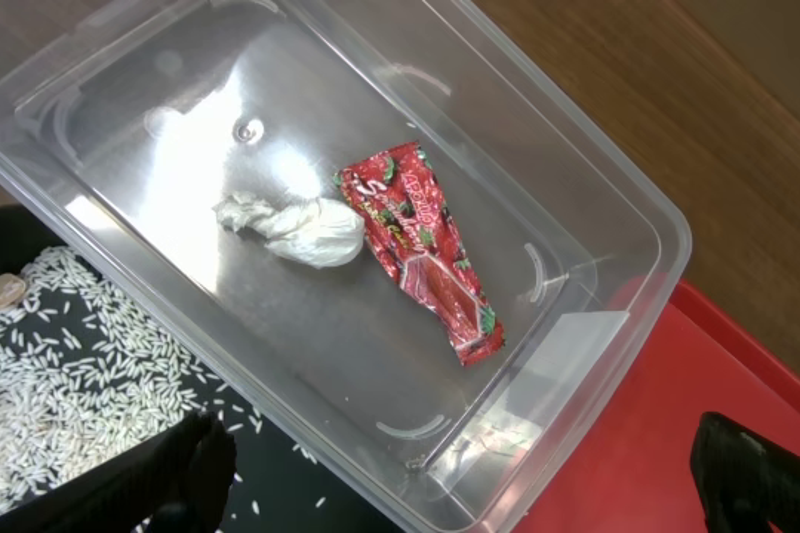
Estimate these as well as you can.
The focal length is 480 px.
fingertip plane to the white tissue at 311,230: 158 mm
lateral correction for the white tissue at 311,230: left
